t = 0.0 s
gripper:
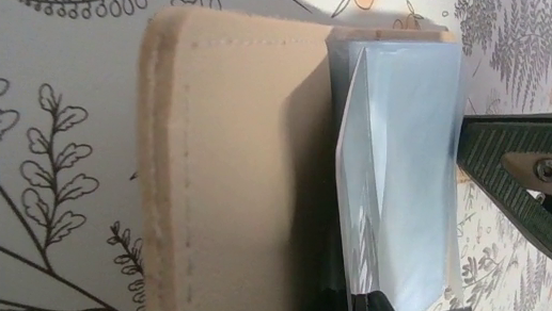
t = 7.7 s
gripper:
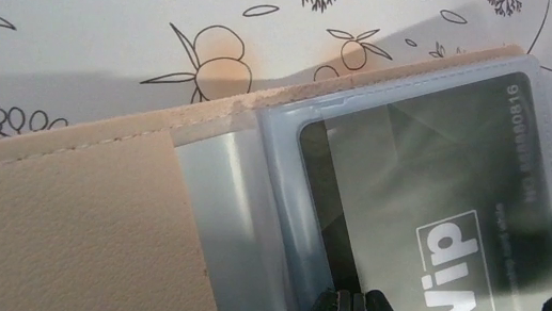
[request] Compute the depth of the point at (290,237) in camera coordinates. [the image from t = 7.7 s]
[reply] ~0.093 metres.
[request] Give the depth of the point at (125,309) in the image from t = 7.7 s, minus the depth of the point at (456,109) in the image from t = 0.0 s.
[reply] -0.078 metres.
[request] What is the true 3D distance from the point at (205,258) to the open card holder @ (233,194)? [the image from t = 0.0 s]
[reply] ~0.011 metres.
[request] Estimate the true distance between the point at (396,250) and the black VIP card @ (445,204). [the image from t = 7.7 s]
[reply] ~0.015 metres.
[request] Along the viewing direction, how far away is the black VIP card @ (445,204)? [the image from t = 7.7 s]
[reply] ~0.097 metres.
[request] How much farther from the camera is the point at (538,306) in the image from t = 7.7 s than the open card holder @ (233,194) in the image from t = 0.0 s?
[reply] 0.023 metres.
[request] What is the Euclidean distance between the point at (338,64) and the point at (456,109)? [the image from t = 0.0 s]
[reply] ~0.073 metres.
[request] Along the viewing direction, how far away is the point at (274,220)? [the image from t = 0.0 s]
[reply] ~0.089 metres.
